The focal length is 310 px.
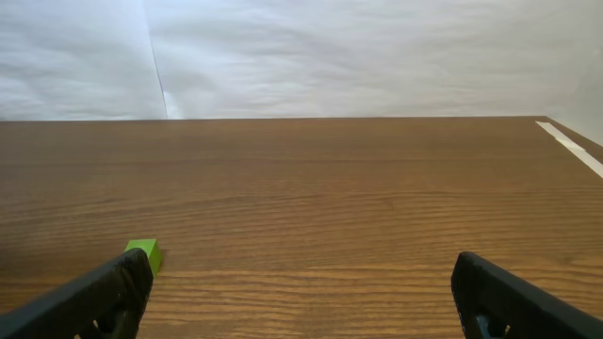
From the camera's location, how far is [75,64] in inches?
21.82

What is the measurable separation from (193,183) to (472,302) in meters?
0.406

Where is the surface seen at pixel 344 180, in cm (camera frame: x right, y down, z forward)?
(6.1, 1.0, 44.5)

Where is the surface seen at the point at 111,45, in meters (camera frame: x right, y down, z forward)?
(-0.337, -0.226, 0.540)

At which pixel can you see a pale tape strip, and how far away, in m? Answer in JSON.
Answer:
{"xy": [569, 146], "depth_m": 0.535}

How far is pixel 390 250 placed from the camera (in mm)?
334

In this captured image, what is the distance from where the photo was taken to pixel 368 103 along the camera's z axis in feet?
2.029

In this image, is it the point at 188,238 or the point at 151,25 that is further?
the point at 151,25

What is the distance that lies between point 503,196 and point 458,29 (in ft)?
1.042

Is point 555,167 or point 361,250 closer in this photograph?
point 361,250

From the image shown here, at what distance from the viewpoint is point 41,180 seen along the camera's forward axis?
437mm

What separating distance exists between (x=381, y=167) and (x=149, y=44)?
1.491 feet

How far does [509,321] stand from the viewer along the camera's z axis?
0.067 metres

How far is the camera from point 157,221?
368mm

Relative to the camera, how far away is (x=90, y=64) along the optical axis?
0.555 meters

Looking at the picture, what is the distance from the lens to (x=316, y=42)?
1.810ft

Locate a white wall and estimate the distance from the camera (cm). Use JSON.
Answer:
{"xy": [378, 56], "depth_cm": 56.9}

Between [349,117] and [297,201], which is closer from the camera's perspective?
[297,201]
